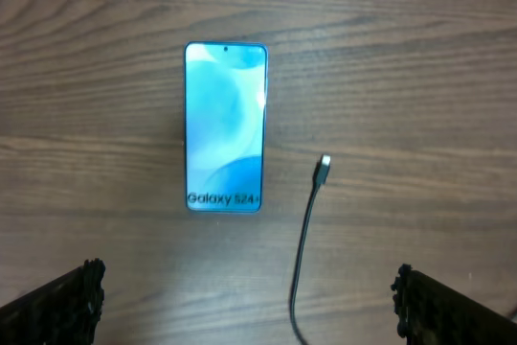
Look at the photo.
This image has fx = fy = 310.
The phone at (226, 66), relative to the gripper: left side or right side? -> left
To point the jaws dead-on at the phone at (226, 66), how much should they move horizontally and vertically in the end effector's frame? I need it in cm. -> 2.2 centimeters left; 3.5 centimeters up
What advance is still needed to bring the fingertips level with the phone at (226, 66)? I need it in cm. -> about 22.1 centimeters
